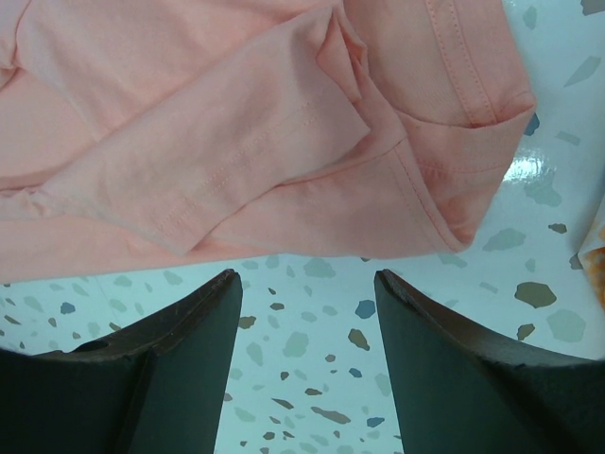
Of pixel (582, 334) and pixel (342, 402), the one sitting further away is pixel (342, 402).
Pixel (576, 85) appears at a camera distance of sixteen centimetres.
In the comparison between pixel (166, 325) and pixel (284, 297), the closer to the camera is pixel (166, 325).
